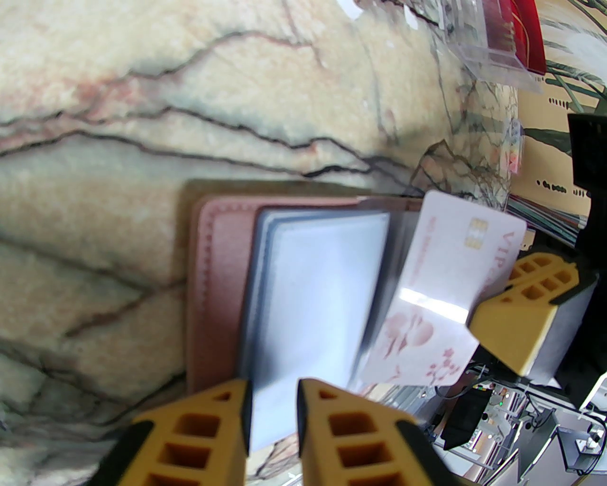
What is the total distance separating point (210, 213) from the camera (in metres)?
0.071

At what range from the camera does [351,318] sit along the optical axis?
114mm

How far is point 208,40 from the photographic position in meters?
0.063

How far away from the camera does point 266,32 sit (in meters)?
0.072

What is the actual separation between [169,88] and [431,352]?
136mm

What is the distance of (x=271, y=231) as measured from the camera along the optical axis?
0.256 feet

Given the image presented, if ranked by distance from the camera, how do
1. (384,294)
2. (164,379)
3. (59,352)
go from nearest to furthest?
(59,352), (164,379), (384,294)

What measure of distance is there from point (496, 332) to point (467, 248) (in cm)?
4.0

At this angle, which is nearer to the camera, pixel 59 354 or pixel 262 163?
pixel 59 354

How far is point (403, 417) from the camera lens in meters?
0.061

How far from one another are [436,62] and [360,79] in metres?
0.084

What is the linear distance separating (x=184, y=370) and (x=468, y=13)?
27.4 cm

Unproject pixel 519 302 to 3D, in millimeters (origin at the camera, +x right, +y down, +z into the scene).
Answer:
(98, 28, 95)

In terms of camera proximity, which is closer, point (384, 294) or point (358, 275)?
point (358, 275)

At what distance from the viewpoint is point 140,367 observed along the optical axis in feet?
0.240

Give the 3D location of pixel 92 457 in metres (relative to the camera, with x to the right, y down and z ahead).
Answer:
(-0.058, 0.071, 0.066)

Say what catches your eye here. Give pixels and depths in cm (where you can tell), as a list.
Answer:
- pale pink credit card [441, 285]: 10.9 cm
- red card [517, 29]

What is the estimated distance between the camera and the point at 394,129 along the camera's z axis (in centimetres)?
12.3
